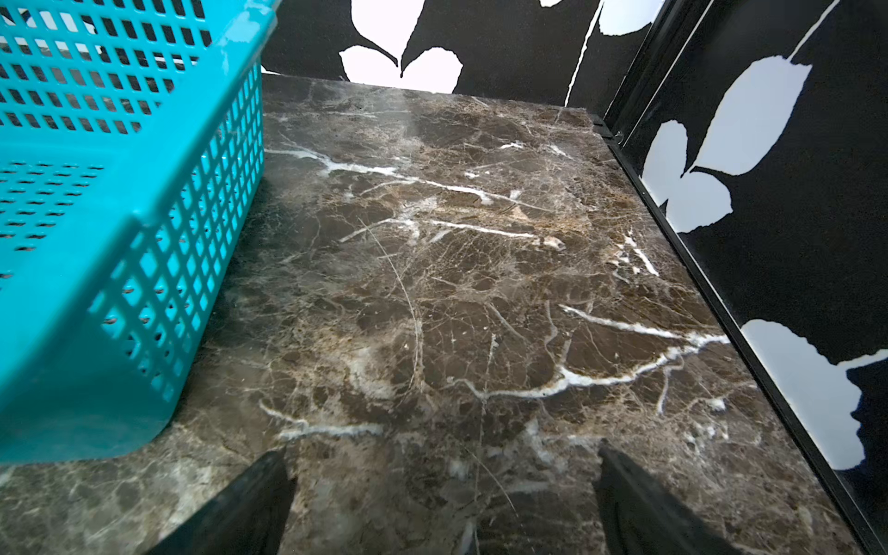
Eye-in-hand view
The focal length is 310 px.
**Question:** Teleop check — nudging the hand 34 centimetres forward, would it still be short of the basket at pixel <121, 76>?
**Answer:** no

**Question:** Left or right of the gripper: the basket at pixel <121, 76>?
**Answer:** left

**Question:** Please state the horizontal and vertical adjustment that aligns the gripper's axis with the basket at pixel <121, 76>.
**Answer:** left by 20.8 centimetres / up by 11.1 centimetres

